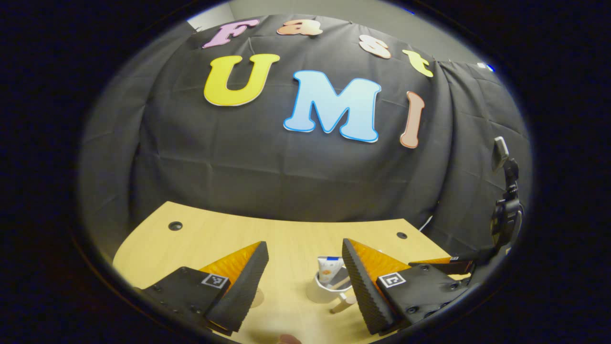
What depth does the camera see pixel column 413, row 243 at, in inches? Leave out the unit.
18.2

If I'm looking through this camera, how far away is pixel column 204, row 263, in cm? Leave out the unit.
28.1

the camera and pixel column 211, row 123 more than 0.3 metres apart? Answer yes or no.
Yes.

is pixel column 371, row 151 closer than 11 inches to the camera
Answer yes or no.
No.

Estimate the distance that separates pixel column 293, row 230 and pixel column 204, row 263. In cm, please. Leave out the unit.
34.2

